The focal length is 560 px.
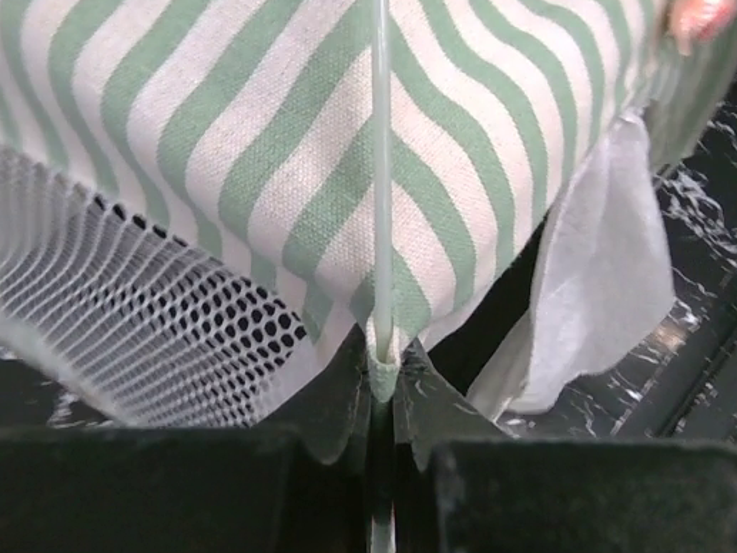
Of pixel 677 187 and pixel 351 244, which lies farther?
pixel 677 187

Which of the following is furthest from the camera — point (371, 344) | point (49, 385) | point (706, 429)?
point (49, 385)

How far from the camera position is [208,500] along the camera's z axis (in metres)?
0.03

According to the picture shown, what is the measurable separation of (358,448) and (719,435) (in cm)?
58.4

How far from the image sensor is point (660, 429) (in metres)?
0.53

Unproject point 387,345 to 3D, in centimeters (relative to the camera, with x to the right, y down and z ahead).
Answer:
(0.4, 1.4, 11.4)

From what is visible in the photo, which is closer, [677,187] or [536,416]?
[536,416]

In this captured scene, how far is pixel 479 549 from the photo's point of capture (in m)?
0.03

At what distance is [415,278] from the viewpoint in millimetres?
119

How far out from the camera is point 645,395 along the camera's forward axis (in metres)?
0.55

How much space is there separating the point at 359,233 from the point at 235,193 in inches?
1.27

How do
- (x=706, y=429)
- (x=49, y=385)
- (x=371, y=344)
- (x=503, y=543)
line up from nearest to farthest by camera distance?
(x=503, y=543), (x=371, y=344), (x=706, y=429), (x=49, y=385)

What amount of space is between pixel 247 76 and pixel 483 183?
6.1cm

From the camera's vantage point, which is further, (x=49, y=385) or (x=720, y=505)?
(x=49, y=385)

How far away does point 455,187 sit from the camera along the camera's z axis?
0.399 feet

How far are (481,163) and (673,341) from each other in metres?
0.53

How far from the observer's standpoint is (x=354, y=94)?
4.75 inches

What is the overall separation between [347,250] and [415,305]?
1.9cm

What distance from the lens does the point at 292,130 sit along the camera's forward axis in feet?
0.41

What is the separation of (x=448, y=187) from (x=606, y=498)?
0.10m

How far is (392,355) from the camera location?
0.366ft

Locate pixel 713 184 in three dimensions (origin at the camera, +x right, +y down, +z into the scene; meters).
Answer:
(0.396, -0.105, 0.615)

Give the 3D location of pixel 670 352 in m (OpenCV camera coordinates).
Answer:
(0.310, 0.078, 0.557)
